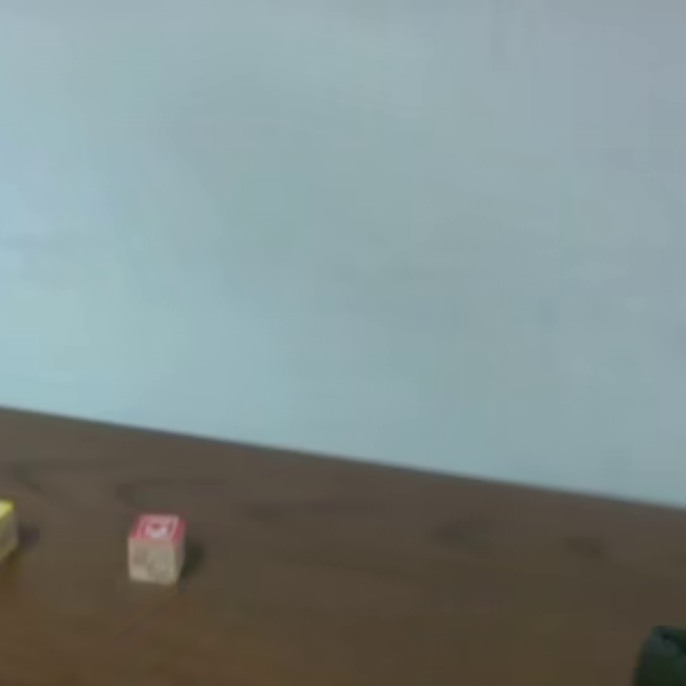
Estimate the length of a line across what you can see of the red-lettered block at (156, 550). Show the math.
Actual span ~ 4.0 cm
Edge pixels: (156, 515), (156, 580)
Span in pixels = 580 - 515 = 65 px
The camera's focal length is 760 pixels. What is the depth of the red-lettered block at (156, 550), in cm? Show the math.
Distance from the camera = focal length * actual span / span in pixels = 760 * 4.0 / 65 = 46.8 cm
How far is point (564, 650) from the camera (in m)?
0.425
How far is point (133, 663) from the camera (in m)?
0.405
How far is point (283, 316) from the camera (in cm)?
61.8
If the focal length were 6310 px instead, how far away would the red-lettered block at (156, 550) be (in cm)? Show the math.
Distance from the camera = focal length * actual span / span in pixels = 6310 * 4.0 / 65 = 388.3 cm
